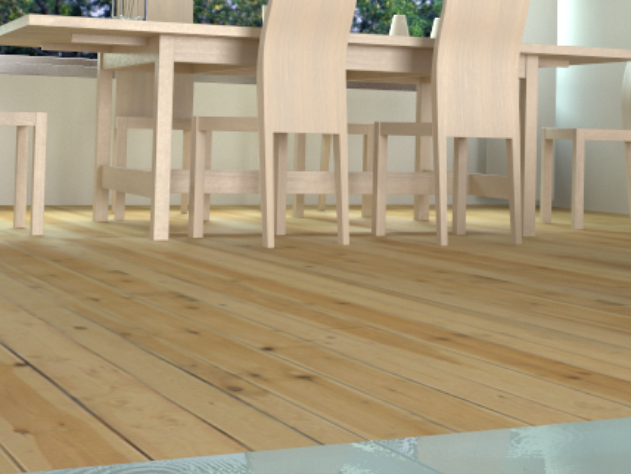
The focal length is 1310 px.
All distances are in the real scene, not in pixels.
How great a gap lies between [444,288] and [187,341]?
109cm

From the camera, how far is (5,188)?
6.41 meters

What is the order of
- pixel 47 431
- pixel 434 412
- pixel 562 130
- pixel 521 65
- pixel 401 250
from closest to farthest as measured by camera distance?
pixel 47 431 → pixel 434 412 → pixel 401 250 → pixel 521 65 → pixel 562 130

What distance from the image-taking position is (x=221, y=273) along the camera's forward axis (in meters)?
3.59

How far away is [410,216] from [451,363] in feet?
13.3

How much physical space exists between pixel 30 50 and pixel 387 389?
5192 millimetres

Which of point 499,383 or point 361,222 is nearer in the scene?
point 499,383

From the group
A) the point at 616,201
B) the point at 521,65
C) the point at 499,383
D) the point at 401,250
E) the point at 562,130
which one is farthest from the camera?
the point at 616,201

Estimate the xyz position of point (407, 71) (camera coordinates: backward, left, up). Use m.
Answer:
(-4.94, -0.35, 0.63)

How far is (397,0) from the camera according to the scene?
7724mm

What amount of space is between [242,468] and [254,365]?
67 cm

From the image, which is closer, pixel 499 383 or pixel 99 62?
pixel 499 383

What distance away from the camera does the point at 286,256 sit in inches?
163

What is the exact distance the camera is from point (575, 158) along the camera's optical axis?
5.66m

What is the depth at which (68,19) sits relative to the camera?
170 inches

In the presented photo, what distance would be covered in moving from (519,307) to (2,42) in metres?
2.93

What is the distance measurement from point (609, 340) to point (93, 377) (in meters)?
1.04

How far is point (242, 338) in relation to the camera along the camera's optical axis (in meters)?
2.49

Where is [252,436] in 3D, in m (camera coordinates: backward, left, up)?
(-1.71, 0.08, -0.25)

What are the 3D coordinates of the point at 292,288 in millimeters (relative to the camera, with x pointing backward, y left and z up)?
(-3298, 56, -126)

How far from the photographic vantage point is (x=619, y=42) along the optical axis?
6936mm

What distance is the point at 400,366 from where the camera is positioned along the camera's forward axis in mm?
2233

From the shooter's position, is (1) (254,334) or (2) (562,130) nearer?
(1) (254,334)
